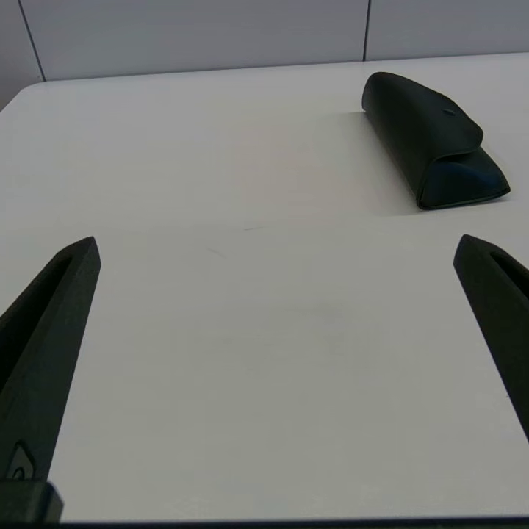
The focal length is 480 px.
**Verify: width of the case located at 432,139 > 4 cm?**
Yes.

